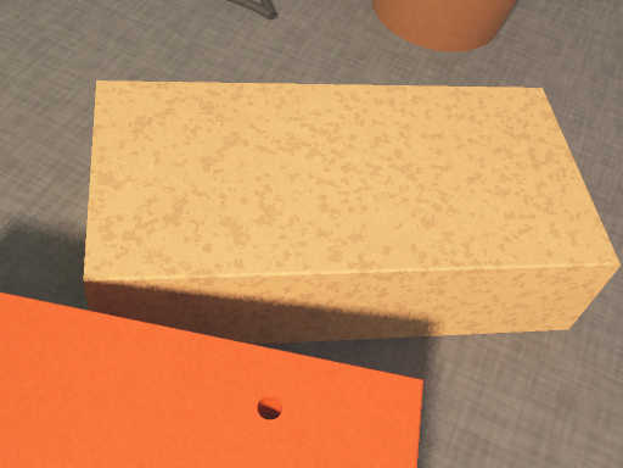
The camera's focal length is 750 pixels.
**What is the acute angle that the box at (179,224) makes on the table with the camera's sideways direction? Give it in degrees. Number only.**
7

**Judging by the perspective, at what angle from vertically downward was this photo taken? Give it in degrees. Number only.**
38

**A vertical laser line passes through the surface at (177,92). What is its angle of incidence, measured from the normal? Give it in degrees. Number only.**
0

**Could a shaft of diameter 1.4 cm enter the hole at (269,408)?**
no

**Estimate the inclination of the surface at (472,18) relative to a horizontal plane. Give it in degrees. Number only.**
84

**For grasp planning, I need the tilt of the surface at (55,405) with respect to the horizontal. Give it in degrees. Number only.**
0

